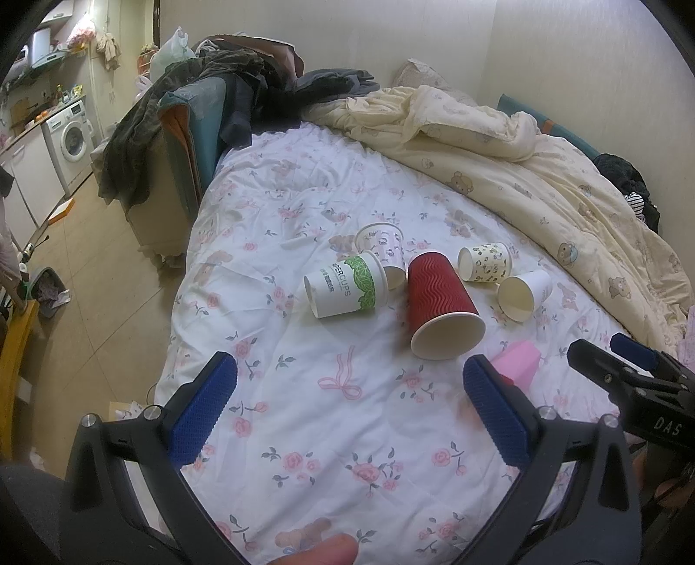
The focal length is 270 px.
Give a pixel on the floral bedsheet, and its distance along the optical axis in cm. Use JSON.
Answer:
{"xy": [348, 435], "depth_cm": 22.9}

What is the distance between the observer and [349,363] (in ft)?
0.933

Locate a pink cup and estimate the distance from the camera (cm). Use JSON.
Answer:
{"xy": [519, 363], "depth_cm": 24.4}

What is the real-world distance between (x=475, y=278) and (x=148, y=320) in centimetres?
104.8

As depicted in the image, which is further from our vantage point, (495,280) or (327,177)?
(327,177)

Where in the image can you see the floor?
(87, 283)

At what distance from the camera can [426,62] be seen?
120.3cm

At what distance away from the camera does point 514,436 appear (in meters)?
0.061

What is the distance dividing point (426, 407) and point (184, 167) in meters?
0.560

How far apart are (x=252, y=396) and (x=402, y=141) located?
2.048ft

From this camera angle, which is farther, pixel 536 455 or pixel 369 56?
pixel 369 56

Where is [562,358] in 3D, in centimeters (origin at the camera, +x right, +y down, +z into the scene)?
(32.8, 12.2, 30.1)

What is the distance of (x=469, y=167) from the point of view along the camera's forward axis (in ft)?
1.732

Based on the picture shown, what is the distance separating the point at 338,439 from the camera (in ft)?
0.734

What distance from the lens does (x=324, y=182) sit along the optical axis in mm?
524

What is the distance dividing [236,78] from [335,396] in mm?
850

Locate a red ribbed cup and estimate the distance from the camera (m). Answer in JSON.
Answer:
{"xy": [441, 309], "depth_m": 0.261}

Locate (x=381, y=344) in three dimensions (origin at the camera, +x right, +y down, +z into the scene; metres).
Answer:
(0.037, 0.076, 0.305)

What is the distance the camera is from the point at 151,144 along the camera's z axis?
19.71 inches

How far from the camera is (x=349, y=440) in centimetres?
22.4

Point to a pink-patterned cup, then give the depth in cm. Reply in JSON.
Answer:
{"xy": [385, 252], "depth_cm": 33.3}

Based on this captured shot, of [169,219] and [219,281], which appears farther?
[169,219]

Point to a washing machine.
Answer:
(72,139)
